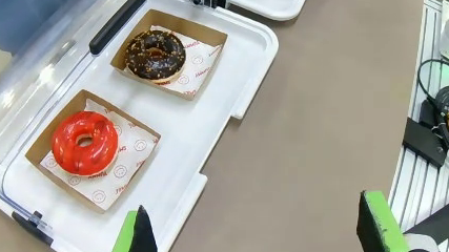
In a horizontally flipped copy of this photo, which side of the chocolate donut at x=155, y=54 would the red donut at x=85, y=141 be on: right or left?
Right.
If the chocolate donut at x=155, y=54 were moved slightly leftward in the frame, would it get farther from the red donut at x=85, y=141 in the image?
No.
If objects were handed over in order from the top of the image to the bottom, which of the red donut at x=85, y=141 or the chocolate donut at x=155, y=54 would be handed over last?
The red donut.
